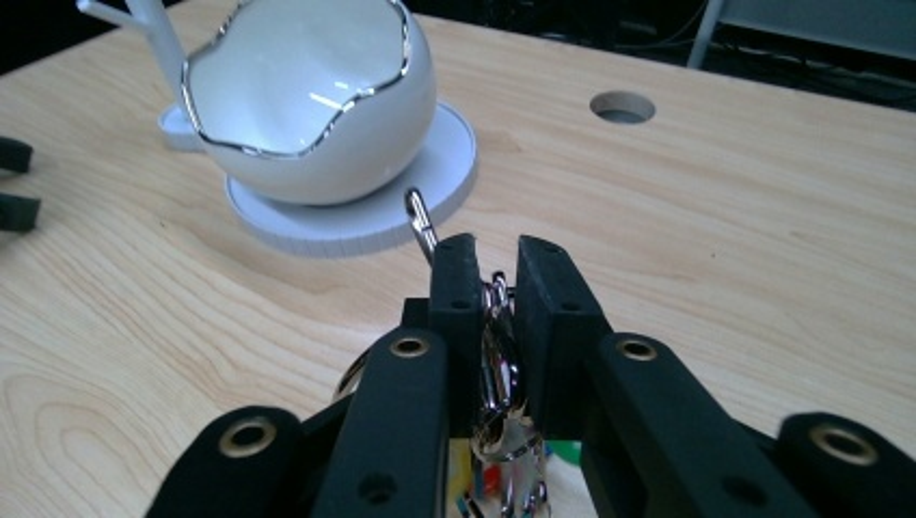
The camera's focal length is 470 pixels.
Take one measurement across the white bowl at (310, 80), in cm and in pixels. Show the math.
Actual span: about 13.2 cm
Edge pixels: (184, 102), (435, 102)
Span in the image = 435 - 184 = 251 px
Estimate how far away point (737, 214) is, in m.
0.280
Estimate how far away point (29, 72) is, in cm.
46.2
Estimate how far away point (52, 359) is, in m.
0.238
